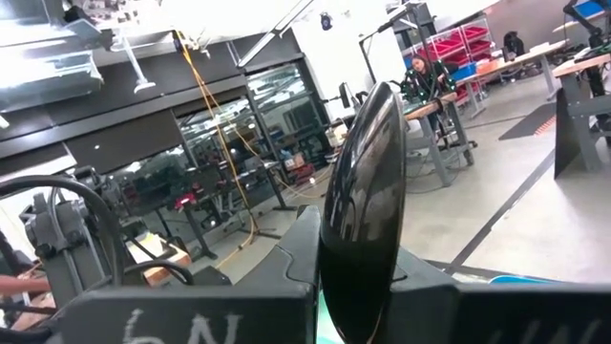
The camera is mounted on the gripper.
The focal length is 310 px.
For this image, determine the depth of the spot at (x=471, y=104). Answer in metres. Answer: Approx. 5.785 m
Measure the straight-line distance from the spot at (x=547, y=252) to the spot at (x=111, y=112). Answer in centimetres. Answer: Approx. 491.7 cm
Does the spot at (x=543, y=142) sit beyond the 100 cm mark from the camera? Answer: Yes
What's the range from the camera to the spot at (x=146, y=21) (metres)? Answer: Approx. 3.622 m
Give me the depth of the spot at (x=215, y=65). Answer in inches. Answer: Approx. 196.4 in
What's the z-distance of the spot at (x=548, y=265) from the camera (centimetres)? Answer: Approx. 165.2 cm
